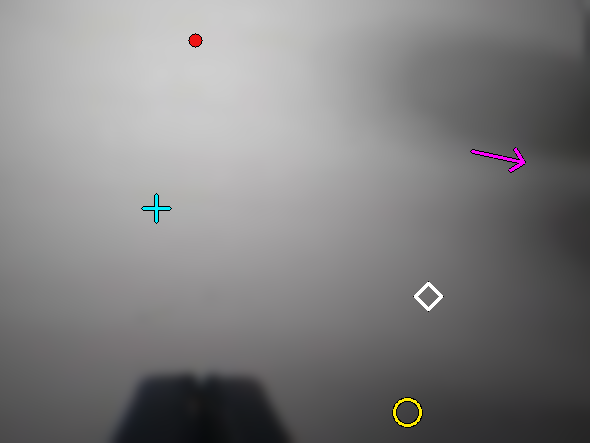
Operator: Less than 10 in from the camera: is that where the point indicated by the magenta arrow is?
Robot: no
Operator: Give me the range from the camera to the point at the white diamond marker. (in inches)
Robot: From the viewpoint of this photo, the point at the white diamond marker is 16.0 in away.
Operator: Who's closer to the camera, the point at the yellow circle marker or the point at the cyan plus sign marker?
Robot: In this photo, of the point at the yellow circle marker and the point at the cyan plus sign marker, the one closer to the camera is the point at the yellow circle marker.
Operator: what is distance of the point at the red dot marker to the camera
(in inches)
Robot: Measured from the camera, the point at the red dot marker is 21.7 in away.
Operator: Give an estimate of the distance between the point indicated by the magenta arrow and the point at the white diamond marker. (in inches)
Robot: The estimated distance from the point at the white diamond marker to the point indicated by the magenta arrow is 4.4 in.
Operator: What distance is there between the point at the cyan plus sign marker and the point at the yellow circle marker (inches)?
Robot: Measured in 3D, the distance from the point at the cyan plus sign marker to the point at the yellow circle marker is 5.3 in.
